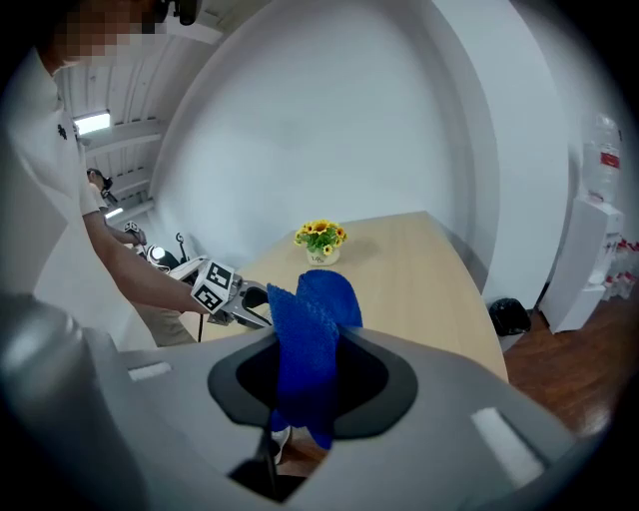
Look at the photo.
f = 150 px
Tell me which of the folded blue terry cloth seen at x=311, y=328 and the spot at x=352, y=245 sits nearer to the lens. folded blue terry cloth seen at x=311, y=328
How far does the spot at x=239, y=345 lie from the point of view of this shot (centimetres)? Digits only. 6.8
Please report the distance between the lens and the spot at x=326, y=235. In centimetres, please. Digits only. 51.1
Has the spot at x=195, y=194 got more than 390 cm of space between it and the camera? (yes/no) no
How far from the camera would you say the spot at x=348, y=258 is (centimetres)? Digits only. 57.0
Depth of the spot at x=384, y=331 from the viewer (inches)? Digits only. 10.8
